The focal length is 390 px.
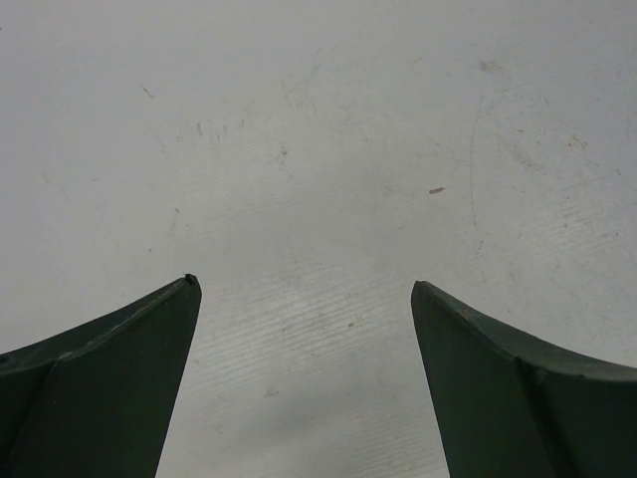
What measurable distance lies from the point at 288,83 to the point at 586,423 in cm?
32.8

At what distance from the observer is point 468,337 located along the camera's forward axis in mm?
94

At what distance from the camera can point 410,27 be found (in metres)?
0.349

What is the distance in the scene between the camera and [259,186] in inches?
12.05

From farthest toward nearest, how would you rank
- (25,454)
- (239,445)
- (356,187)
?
(356,187) → (239,445) → (25,454)

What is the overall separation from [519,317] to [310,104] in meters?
0.231

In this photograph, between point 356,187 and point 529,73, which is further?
point 529,73

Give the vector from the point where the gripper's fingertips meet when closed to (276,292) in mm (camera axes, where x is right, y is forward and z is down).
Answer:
(-24, 134, 18)

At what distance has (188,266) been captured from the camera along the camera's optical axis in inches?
11.38

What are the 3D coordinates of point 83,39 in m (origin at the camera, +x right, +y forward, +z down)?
(-0.211, 0.349, -0.184)

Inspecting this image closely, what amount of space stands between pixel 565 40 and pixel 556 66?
0.030 meters

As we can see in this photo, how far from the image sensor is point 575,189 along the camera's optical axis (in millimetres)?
303

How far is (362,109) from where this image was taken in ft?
1.067

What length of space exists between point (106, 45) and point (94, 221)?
16.8 cm

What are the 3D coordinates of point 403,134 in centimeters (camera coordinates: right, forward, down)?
(7.1, 31.8, -8.8)

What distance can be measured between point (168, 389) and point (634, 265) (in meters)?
0.326

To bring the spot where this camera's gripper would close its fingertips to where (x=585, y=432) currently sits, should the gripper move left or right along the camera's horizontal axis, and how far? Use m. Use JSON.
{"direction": "right", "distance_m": 0.044}

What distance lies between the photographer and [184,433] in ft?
0.843

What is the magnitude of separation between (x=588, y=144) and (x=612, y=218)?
6.4 centimetres

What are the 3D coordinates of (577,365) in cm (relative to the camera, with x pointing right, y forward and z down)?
(4.8, 7.1, 2.2)

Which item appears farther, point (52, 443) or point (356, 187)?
point (356, 187)

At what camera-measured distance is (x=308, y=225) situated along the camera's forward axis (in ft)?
0.974

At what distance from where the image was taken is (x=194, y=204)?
0.303 metres

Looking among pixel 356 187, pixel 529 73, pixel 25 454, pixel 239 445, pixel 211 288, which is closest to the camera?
pixel 25 454

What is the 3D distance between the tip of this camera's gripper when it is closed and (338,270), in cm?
13.9

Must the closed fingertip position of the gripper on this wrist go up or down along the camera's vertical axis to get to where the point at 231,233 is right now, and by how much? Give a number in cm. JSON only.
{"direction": "up", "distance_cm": 2.5}

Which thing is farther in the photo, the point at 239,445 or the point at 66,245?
the point at 66,245
